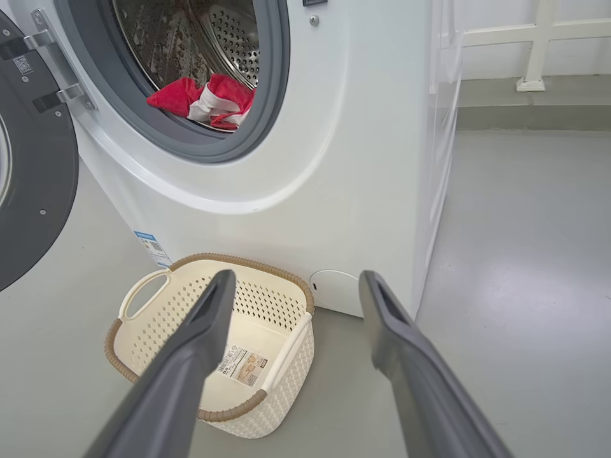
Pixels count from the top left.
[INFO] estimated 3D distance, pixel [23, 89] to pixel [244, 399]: 21.4 inches
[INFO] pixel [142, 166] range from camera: 20.5 inches
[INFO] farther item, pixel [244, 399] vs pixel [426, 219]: pixel [244, 399]
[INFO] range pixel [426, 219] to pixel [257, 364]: 13.8 inches
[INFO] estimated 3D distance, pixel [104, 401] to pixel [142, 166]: 16.3 inches
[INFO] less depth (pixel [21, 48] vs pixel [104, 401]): pixel [21, 48]
